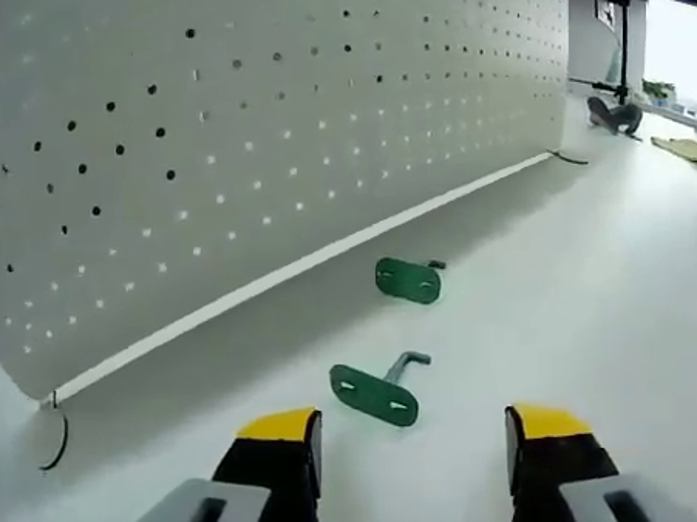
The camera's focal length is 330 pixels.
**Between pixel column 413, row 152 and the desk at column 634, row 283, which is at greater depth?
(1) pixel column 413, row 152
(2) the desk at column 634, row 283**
(1)

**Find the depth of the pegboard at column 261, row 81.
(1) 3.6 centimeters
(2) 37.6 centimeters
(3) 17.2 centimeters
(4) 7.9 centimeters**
(3)

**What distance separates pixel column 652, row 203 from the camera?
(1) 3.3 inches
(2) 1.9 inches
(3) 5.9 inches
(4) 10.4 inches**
(4)

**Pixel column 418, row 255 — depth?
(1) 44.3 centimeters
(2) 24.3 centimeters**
(2)

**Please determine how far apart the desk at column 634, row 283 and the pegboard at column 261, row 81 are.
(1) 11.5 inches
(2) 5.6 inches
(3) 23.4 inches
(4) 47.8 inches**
(1)

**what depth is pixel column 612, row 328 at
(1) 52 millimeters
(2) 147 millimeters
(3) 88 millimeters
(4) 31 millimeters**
(2)

